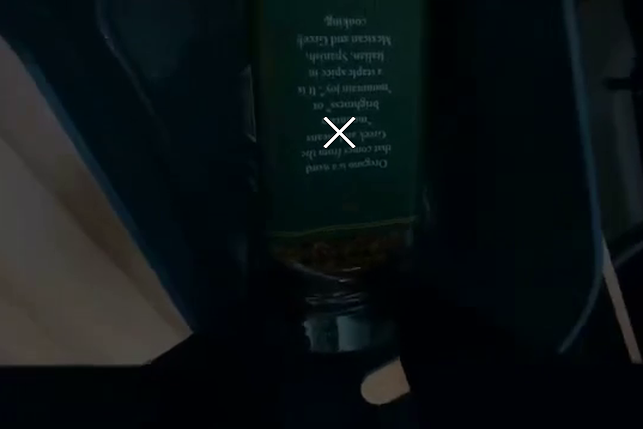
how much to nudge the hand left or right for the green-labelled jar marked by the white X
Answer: 4 mm to the left
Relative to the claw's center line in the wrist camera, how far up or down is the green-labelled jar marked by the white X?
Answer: 43 mm up
